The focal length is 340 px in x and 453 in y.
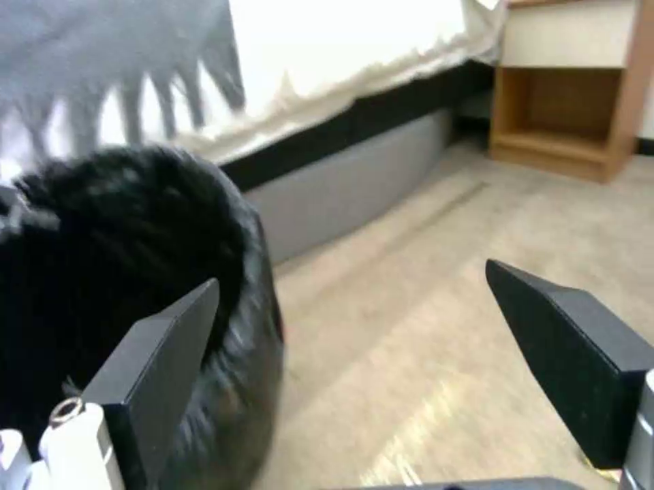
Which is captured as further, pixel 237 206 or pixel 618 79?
pixel 618 79

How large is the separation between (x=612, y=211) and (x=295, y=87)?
94.7 cm

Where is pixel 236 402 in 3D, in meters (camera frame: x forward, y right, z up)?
(0.271, -0.073, -0.098)

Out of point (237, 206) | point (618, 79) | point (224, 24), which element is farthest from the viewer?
point (618, 79)

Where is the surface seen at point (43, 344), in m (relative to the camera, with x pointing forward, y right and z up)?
(0.340, -0.289, -0.078)

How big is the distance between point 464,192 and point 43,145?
1110mm

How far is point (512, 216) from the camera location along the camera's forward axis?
1007mm

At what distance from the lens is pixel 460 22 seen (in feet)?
3.494

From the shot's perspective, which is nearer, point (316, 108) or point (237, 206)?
point (237, 206)

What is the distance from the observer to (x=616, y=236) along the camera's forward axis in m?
0.872

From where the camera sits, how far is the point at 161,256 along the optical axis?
38.7 cm

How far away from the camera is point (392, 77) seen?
3.075ft

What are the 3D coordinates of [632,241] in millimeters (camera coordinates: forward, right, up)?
(845, 772, -1)

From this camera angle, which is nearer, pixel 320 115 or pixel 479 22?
pixel 320 115

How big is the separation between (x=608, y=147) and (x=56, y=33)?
143.1 centimetres

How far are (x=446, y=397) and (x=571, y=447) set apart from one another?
0.174 metres

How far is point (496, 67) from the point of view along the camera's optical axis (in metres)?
1.284

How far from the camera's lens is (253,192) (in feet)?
2.718

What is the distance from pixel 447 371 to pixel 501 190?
728 millimetres

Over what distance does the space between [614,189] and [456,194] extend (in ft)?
1.599

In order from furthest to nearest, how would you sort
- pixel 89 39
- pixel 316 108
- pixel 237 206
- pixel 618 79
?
pixel 618 79
pixel 316 108
pixel 89 39
pixel 237 206

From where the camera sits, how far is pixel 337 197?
3.180ft

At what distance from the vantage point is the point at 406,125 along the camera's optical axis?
1.114m
